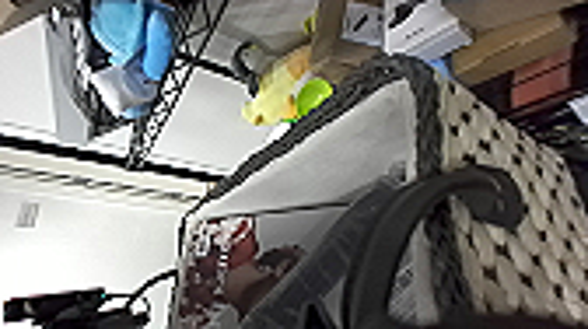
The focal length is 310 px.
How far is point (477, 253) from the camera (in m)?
0.127
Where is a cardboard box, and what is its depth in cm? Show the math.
Position in the image: (505, 47)
Edge pixels: (506, 29), (521, 65)
Span in the image = √((521 − 506)² + (65 − 29)²) = 39 px
Physical span ≈ 3.8 cm
Depth = focal length × physical span / span in the image = 310 × 3.8 / 39 = 30.2 cm
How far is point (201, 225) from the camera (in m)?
0.402
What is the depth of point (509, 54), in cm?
29.7
